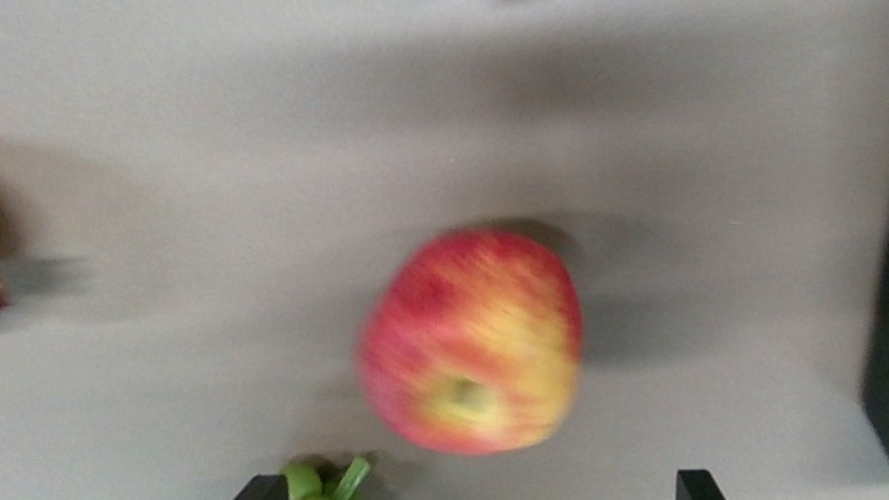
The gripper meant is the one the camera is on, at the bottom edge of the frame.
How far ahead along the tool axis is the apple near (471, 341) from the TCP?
3.1 cm.

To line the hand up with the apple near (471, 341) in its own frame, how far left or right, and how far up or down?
Left: 0.6 cm and up: 3.0 cm.

